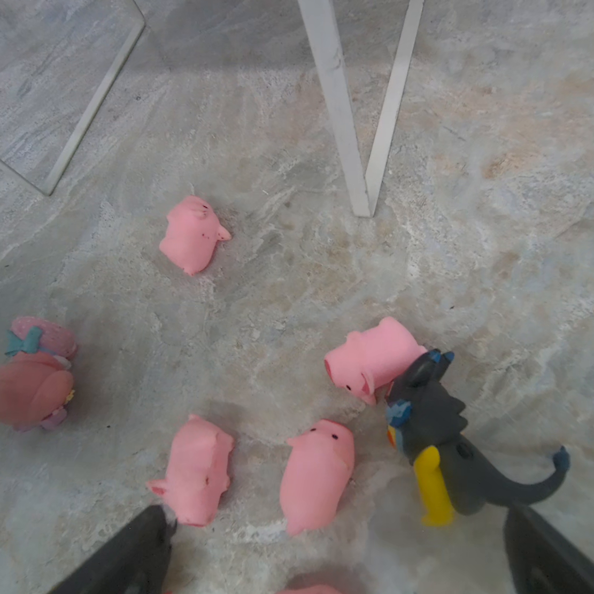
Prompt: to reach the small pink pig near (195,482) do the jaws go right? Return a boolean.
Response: false

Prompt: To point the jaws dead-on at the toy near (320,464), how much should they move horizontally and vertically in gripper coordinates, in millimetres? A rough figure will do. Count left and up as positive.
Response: 11, -39

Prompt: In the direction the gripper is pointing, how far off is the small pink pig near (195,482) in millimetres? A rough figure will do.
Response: 58

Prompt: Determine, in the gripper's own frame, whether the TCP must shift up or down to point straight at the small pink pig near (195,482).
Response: down

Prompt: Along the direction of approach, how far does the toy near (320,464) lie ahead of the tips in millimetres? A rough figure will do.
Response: 56

